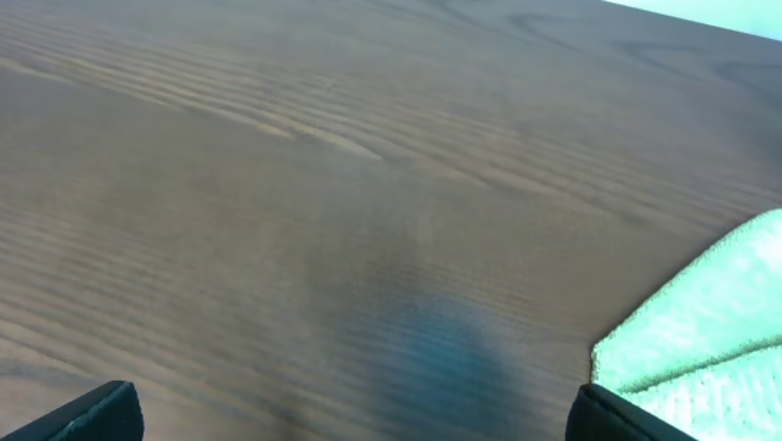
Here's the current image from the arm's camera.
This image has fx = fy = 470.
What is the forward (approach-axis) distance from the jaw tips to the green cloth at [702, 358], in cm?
12.3 cm more.
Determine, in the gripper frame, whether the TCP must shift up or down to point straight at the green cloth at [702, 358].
Move the gripper down.
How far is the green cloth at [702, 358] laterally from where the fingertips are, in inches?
7.4 in to the right, roughly.
